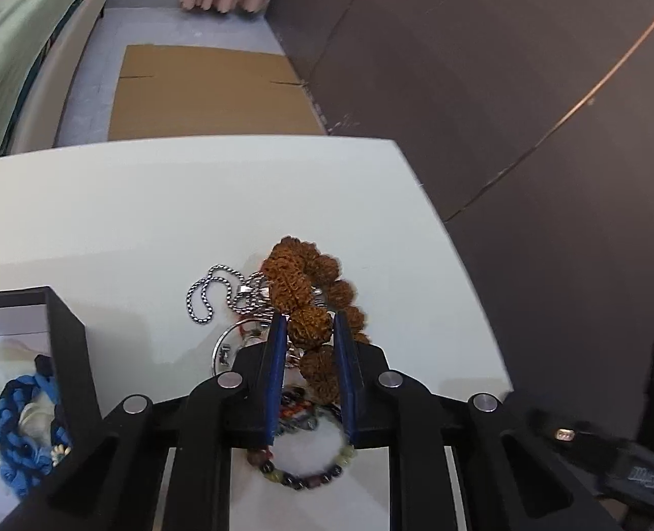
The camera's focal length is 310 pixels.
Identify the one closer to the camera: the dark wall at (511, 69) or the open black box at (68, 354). The open black box
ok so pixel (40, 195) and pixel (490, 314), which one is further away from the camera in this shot Pixel (490, 314)
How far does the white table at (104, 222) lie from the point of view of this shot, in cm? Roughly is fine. Roughly 15 cm
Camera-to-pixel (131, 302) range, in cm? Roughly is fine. Roughly 14 cm
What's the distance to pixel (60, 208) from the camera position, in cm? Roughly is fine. Roughly 14 cm
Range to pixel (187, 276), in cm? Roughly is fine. Roughly 17 cm
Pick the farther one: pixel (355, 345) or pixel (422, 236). Pixel (422, 236)
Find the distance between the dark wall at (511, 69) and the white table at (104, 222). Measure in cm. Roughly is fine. Roughly 69 cm
